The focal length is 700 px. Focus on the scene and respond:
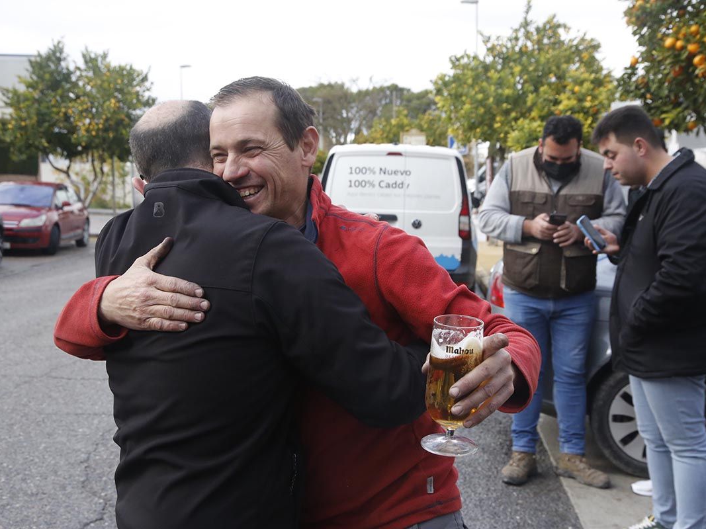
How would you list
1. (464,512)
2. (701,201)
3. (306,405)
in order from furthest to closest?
(464,512), (701,201), (306,405)

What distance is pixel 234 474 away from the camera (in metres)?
1.30

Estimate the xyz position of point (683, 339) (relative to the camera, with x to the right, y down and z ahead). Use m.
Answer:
(1.43, 0.32, 3.00)

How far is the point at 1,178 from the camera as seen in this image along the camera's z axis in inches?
1124

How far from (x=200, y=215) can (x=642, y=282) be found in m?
2.40

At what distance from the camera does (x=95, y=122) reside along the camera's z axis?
2014 cm

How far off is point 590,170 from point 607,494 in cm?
192

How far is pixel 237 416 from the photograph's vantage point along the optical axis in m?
1.31

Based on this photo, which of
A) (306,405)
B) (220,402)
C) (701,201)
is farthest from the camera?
(701,201)

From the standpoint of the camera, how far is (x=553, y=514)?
3.77m

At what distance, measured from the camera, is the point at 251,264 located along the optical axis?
130cm

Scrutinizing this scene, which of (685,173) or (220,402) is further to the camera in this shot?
(685,173)

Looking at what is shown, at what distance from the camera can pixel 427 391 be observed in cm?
144

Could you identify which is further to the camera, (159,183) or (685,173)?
(685,173)

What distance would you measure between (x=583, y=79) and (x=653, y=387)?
40.8ft

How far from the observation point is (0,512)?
12.0 ft

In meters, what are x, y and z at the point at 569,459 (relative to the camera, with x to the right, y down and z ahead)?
(1.31, 1.18, 4.21)

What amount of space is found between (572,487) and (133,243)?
11.4ft

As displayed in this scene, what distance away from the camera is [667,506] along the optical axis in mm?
3289

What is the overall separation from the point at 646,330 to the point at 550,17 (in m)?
20.9

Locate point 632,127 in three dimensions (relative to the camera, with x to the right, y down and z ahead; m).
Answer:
(1.32, -0.65, 3.29)

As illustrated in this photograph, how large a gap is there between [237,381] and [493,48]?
18.6m
